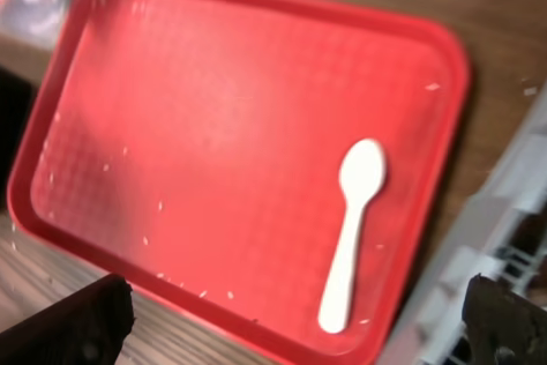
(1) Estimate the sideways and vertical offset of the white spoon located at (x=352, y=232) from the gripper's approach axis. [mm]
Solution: Right 45 millimeters and down 113 millimeters.
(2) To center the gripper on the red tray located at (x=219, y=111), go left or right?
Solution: Left.
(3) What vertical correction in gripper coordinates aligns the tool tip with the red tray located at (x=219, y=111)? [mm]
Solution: Down 37 millimeters.
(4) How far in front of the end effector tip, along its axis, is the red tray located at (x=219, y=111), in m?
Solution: 0.266 meters.
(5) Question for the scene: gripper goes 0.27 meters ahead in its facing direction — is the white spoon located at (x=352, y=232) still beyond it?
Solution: No.
